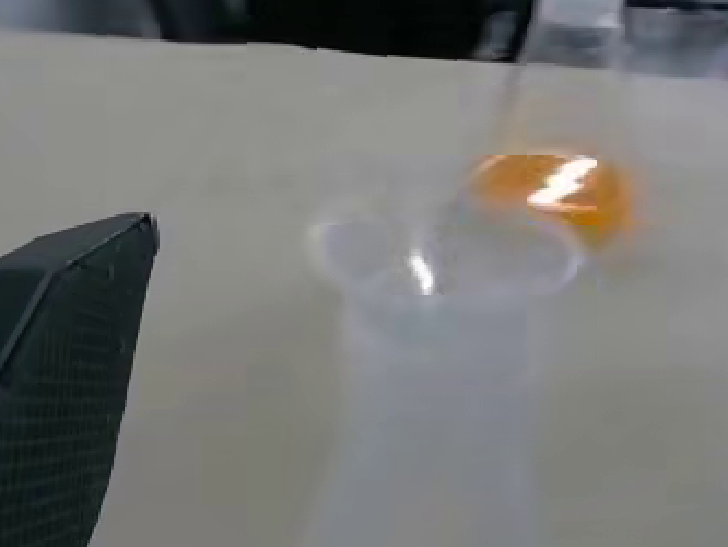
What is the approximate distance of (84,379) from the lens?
3.11 inches

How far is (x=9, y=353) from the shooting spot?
0.219 ft

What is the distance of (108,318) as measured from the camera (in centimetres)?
8.6

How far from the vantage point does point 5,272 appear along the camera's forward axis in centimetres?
7.6

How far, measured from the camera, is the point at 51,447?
0.072 meters
